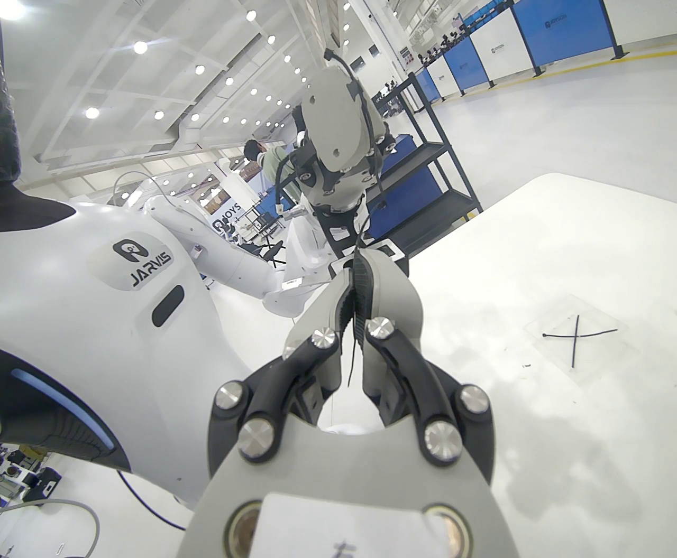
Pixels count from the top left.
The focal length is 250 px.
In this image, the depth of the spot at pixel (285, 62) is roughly 560.9 centimeters.
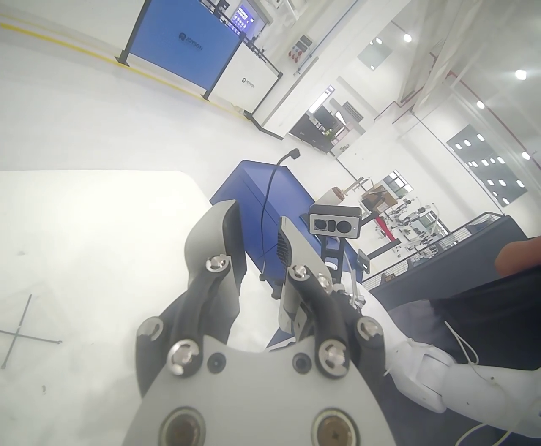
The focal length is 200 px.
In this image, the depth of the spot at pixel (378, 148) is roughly 614.7 centimeters.
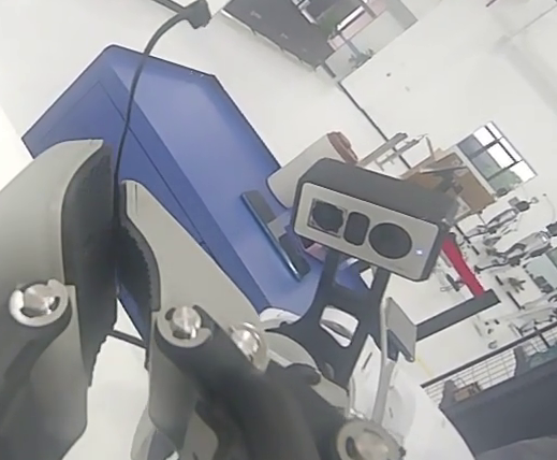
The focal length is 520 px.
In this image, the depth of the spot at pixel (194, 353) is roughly 8.6 centimeters.
